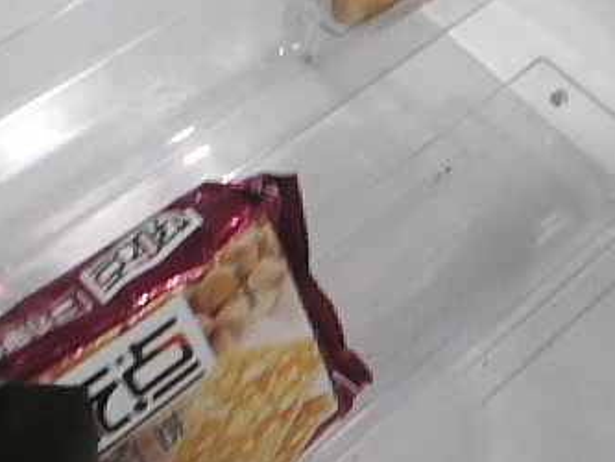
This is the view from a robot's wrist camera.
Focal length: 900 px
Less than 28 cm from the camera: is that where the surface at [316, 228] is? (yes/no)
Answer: No.
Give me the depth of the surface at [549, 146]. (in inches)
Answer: 17.5 in.
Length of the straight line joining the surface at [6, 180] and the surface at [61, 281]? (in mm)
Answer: 180 mm.
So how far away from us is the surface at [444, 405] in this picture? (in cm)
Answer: 37.8 cm.
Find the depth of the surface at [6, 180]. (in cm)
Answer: 44.5 cm.
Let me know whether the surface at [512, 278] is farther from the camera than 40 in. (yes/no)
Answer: No.
